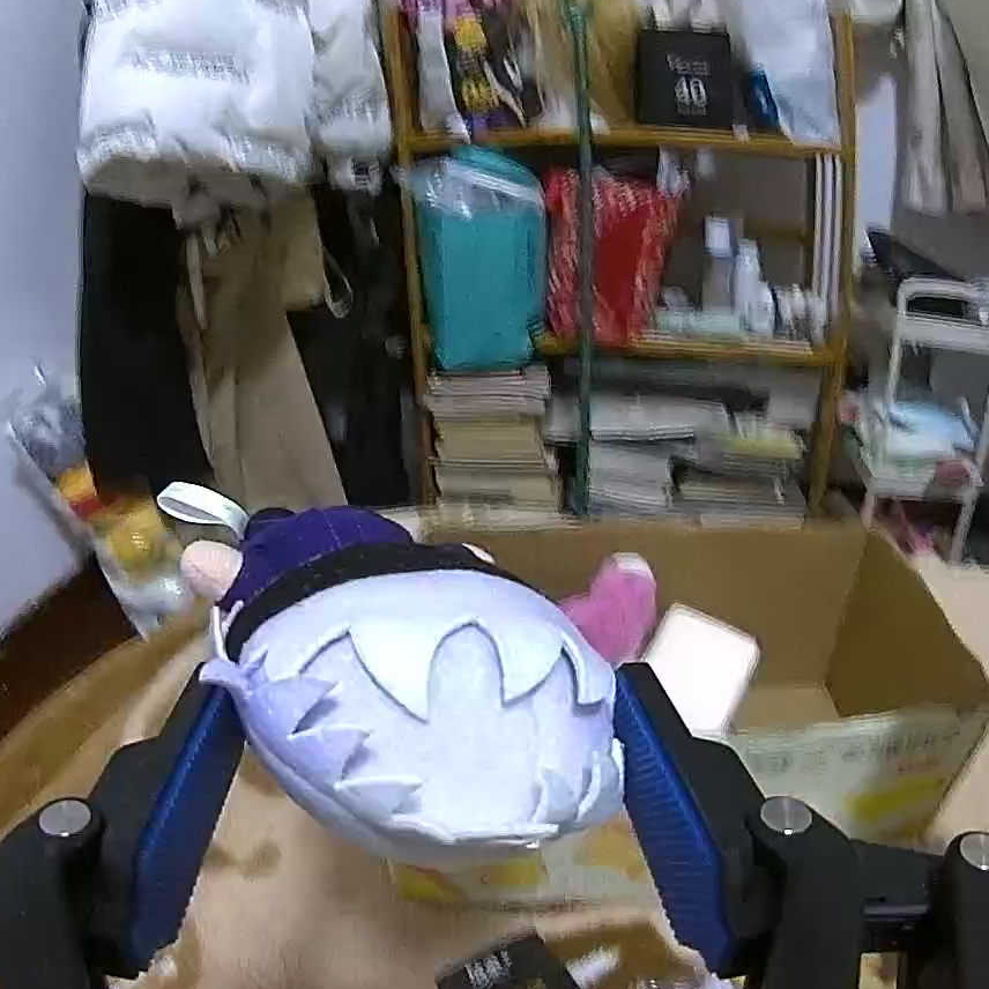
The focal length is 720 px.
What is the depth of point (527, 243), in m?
1.00
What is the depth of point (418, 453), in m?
1.23
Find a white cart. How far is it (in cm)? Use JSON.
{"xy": [983, 334], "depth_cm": 74.2}
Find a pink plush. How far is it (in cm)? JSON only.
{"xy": [617, 611], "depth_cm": 30.3}
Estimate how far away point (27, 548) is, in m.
1.10
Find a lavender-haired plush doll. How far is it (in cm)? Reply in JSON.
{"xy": [418, 694], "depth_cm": 9.1}
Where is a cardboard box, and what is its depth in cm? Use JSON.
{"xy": [893, 674], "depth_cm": 29.2}
